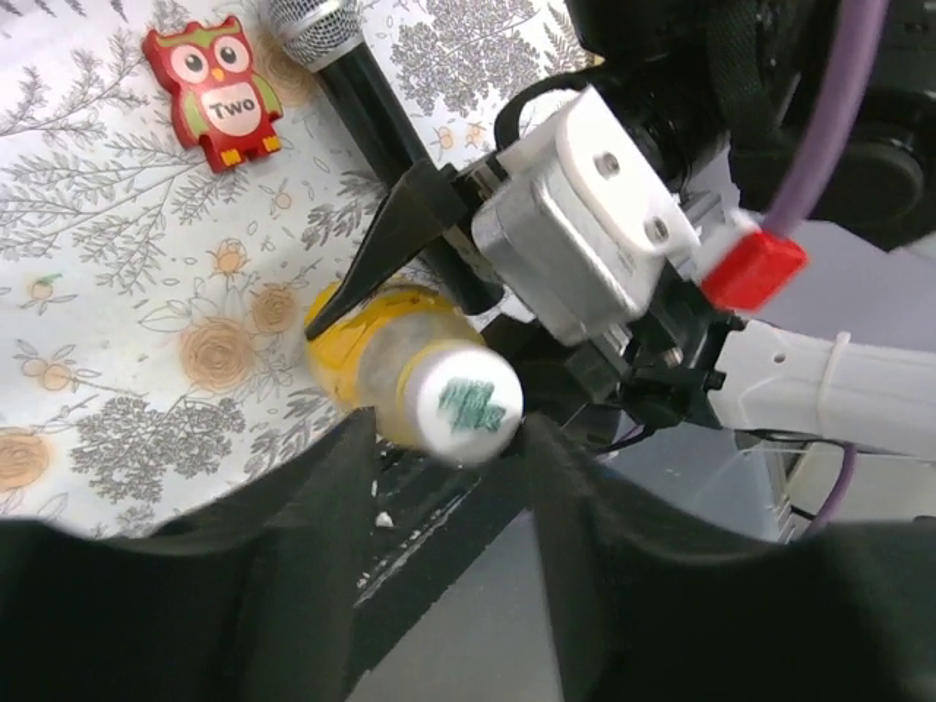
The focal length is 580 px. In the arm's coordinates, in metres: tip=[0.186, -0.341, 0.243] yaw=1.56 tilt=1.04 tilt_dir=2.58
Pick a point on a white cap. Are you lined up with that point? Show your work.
White cap: pixel (462, 394)
Going straight down, the gripper lands at: (188, 374)
Offset right in the picture ~ 0.002 m
Offset up in the picture ~ 0.008 m (measured parallel to the ground, though from here the point appears below the landing spot)
Picture right, in the arm's axes = (cos(yaw), sin(yaw)) = (cos(1.56), sin(1.56)) = (0.011, 1.000)
Picture up, in the arm's axes = (-sin(yaw), cos(yaw)) = (-1.000, 0.011)
Move = offset right * picture right + offset up * picture up = 0.002 * (0.011, 1.000) + 0.008 * (-1.000, 0.011) = (-0.008, 0.002) m
New position = tip + move = (0.186, -0.341) + (-0.008, 0.002) = (0.178, -0.339) m
Length of the move = sqrt((-0.008)**2 + 0.002**2) = 0.008 m
Lined up (within 0.02 m)? 0.008 < 0.02, so yes
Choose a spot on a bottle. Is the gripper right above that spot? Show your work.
Bottle: pixel (404, 357)
Going straight down, the gripper lands at: (188, 374)
Offset right in the picture ~ 0.001 m
Offset up in the picture ~ 0.017 m
Picture right, in the arm's axes = (cos(yaw), sin(yaw)) = (cos(1.56), sin(1.56)) = (0.011, 1.000)
Picture up, in the arm's axes = (-sin(yaw), cos(yaw)) = (-1.000, 0.011)
Move = offset right * picture right + offset up * picture up = 0.001 * (0.011, 1.000) + 0.017 * (-1.000, 0.011) = (-0.017, 0.001) m
New position = tip + move = (0.186, -0.341) + (-0.017, 0.001) = (0.169, -0.340) m
Length of the move = sqrt((-0.017)**2 + 0.001**2) = 0.017 m
Lined up (within 0.02 m)? 0.017 < 0.02, so yes
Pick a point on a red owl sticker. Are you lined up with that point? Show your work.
Red owl sticker: pixel (225, 106)
Going straight down, the gripper lands at: (188, 374)
Offset right in the picture ~ 0.013 m
Offset up in the picture ~ 0.141 m
Picture right, in the arm's axes = (cos(yaw), sin(yaw)) = (cos(1.56), sin(1.56)) = (0.011, 1.000)
Picture up, in the arm's axes = (-sin(yaw), cos(yaw)) = (-1.000, 0.011)
Move = offset right * picture right + offset up * picture up = 0.013 * (0.011, 1.000) + 0.141 * (-1.000, 0.011) = (-0.141, 0.015) m
New position = tip + move = (0.186, -0.341) + (-0.141, 0.015) = (0.045, -0.326) m
Length of the move = sqrt((-0.141)**2 + 0.015**2) = 0.142 m
Lined up (within 0.02 m)? 0.142 >= 0.02, so no
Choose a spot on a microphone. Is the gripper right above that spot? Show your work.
Microphone: pixel (319, 32)
Going straight down, the gripper lands at: (188, 374)
Offset right in the picture ~ 0.052 m
Offset up in the picture ~ 0.181 m
Picture right, in the arm's axes = (cos(yaw), sin(yaw)) = (cos(1.56), sin(1.56)) = (0.011, 1.000)
Picture up, in the arm's axes = (-sin(yaw), cos(yaw)) = (-1.000, 0.011)
Move = offset right * picture right + offset up * picture up = 0.052 * (0.011, 1.000) + 0.181 * (-1.000, 0.011) = (-0.180, 0.054) m
New position = tip + move = (0.186, -0.341) + (-0.180, 0.054) = (0.006, -0.287) m
Length of the move = sqrt((-0.180)**2 + 0.054**2) = 0.188 m
Lined up (within 0.02 m)? 0.188 >= 0.02, so no
